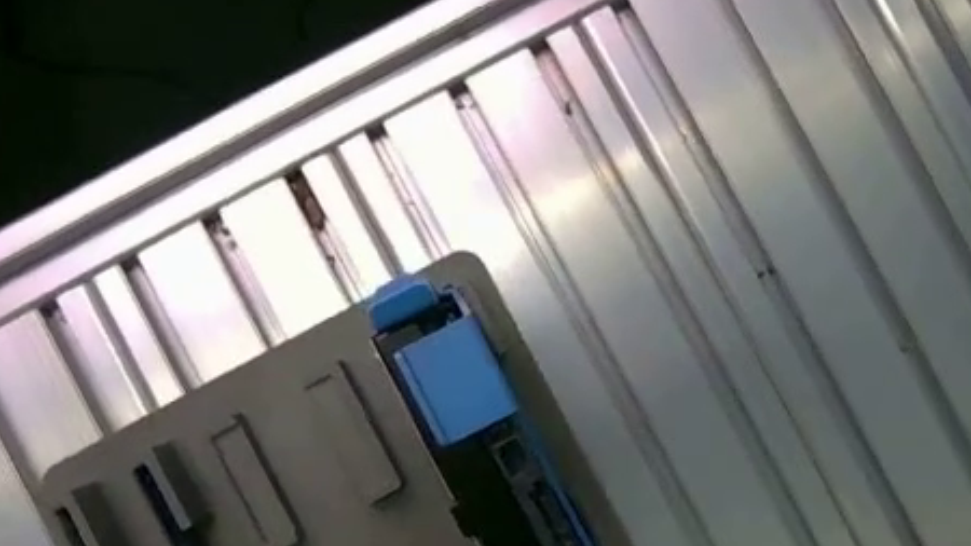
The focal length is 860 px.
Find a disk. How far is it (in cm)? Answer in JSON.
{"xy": [508, 490], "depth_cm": 20.9}
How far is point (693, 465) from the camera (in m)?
0.36
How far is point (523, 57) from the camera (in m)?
0.37
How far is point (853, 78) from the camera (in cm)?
37.2
